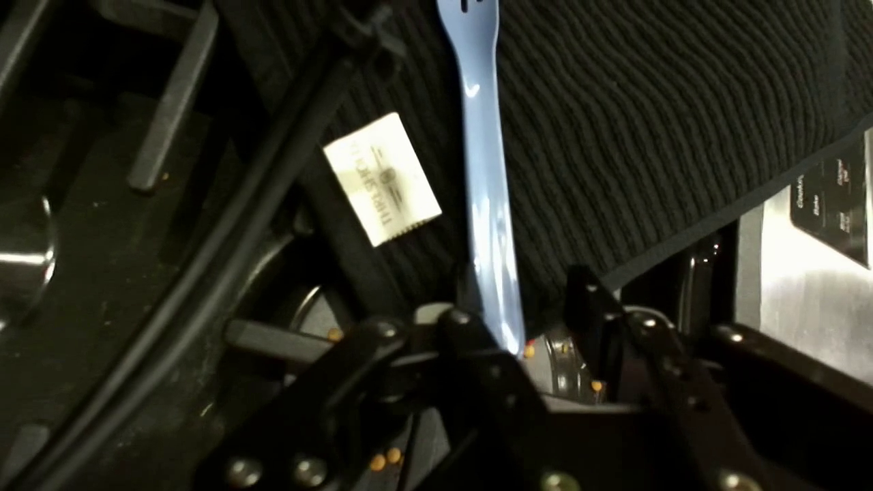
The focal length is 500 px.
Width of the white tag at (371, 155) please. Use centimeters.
Around 3 cm across.
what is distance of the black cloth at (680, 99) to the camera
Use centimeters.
Its depth is about 21 cm.
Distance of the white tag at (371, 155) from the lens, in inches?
It's about 7 in away.
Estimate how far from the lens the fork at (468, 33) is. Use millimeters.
Somewhere near 198 mm.
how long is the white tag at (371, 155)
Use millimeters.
I make the white tag at (371, 155) about 41 mm.
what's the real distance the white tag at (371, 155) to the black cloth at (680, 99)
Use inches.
It's about 5 in.
